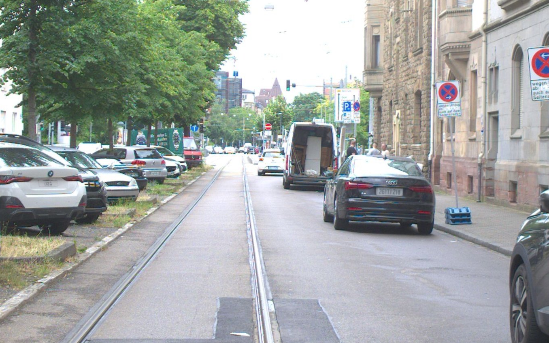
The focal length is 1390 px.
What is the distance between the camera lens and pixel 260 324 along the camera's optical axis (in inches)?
459

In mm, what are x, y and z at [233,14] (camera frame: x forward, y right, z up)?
(77519, -2290, 8731)

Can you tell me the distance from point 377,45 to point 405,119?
9.47 m

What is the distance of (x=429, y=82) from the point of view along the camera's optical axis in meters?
50.1

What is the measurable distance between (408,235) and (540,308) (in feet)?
50.3

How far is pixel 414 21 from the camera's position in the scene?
55.5 metres

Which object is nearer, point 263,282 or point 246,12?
point 263,282

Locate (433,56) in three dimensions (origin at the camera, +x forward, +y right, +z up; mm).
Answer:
(49654, 5675, 4087)

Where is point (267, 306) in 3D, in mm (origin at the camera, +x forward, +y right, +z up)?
(13130, -72, -1268)

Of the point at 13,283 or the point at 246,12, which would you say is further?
the point at 246,12

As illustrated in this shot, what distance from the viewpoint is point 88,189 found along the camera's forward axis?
21.5m

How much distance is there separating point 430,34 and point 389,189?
25.7 meters

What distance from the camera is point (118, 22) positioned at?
114 feet

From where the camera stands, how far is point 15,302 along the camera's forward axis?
1252 centimetres

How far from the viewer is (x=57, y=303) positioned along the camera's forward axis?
12.9 m

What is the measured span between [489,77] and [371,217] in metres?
15.5

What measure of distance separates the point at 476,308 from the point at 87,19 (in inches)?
933

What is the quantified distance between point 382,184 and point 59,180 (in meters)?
6.79

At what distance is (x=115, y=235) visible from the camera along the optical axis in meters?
21.8

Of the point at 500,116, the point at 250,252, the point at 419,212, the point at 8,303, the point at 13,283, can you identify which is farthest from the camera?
the point at 500,116

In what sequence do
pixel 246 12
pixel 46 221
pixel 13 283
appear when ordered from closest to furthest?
pixel 13 283
pixel 46 221
pixel 246 12

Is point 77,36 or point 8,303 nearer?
point 8,303

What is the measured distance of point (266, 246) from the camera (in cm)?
2092
